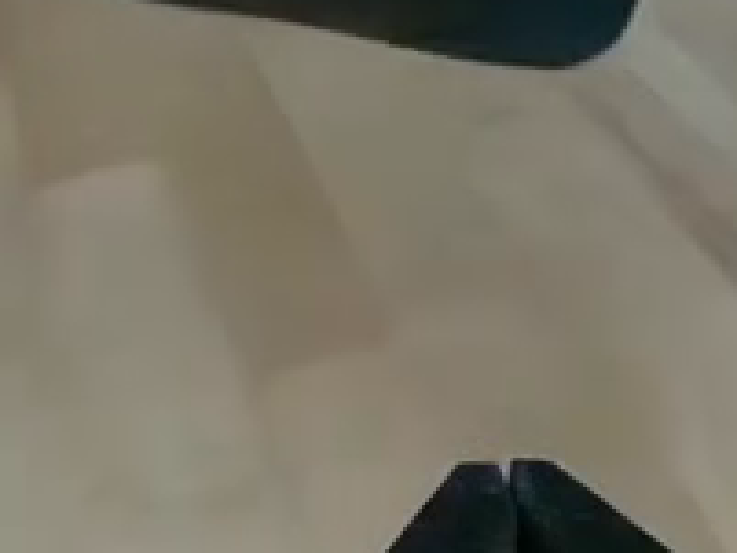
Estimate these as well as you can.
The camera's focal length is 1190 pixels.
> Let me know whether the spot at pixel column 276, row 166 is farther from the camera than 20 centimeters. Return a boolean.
true
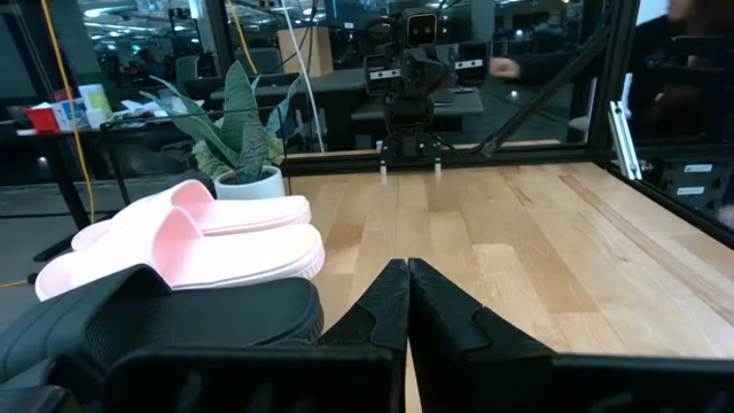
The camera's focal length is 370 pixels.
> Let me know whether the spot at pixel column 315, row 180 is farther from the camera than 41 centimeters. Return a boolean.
true
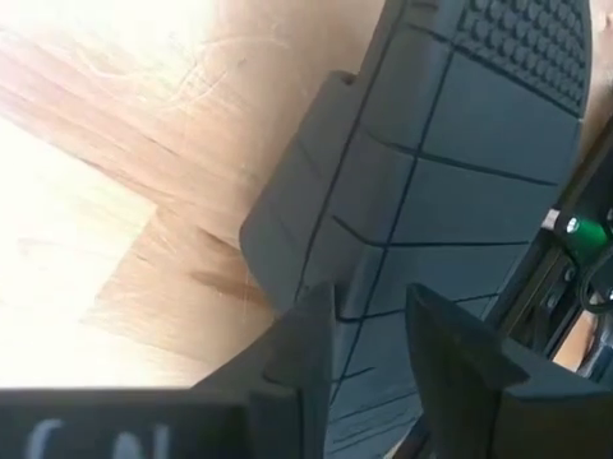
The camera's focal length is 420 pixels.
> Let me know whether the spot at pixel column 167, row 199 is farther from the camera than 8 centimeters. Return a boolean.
true
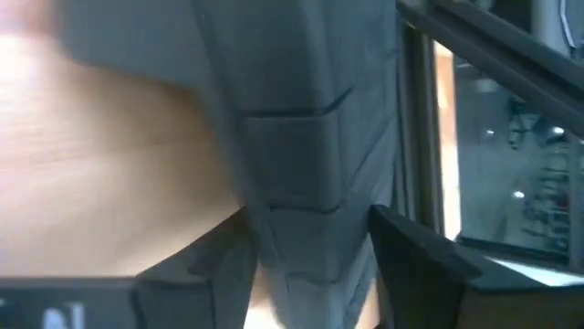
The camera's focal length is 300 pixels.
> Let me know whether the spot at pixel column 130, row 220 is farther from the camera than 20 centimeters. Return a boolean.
false
